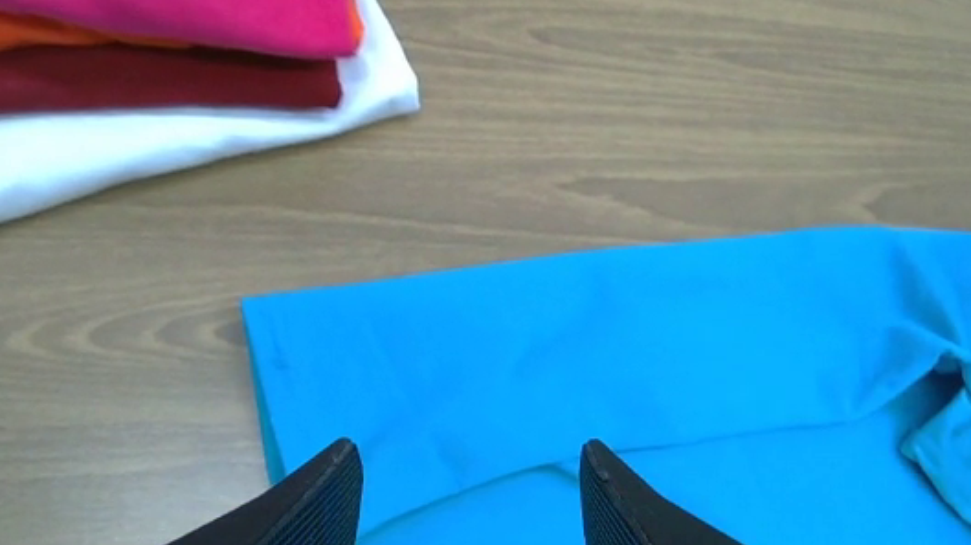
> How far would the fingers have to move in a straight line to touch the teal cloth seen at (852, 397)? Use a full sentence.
The straight-line distance between the gripper tips and the teal cloth is 29.5 cm.
